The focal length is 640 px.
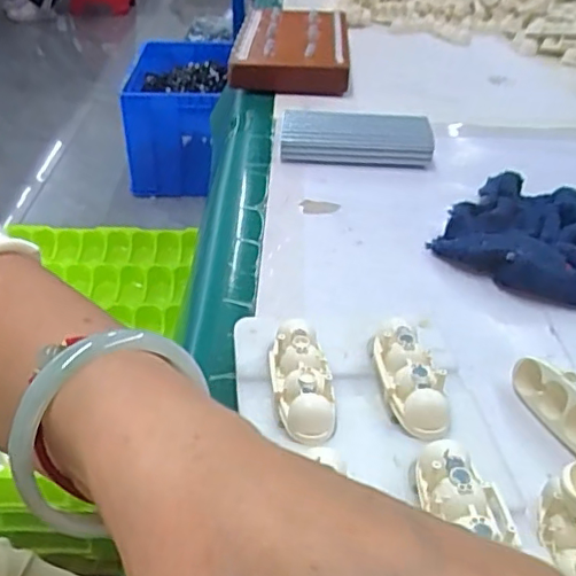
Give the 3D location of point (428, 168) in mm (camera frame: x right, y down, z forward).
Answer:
(108, -92, 504)

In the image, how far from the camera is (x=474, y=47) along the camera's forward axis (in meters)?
0.796

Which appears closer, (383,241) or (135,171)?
(383,241)

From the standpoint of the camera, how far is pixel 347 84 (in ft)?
2.071

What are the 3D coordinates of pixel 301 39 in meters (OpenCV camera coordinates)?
(0.013, -0.261, 0.680)

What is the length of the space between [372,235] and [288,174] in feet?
0.359

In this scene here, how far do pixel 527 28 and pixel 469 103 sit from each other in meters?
0.243

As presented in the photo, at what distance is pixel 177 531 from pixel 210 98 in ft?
6.438

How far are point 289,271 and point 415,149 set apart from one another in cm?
17.7

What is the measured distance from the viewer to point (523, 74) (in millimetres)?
710

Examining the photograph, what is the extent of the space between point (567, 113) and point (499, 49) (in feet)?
0.695

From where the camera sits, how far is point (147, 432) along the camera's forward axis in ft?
0.441

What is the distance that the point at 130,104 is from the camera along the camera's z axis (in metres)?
2.156

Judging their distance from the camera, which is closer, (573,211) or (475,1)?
(573,211)

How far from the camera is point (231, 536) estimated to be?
10.9cm

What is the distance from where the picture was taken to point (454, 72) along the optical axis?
0.685 metres

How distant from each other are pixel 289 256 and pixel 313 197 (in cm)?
8.0

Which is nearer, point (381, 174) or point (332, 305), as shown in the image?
point (332, 305)

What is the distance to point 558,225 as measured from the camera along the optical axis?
40.8 cm

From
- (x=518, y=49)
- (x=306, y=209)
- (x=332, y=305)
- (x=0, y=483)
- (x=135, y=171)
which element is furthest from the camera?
(x=135, y=171)

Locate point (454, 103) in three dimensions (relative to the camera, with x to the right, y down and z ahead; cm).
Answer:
(15.8, -17.5, 62.3)

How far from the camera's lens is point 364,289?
0.387 metres

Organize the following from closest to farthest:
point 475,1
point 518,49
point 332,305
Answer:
point 332,305 < point 518,49 < point 475,1
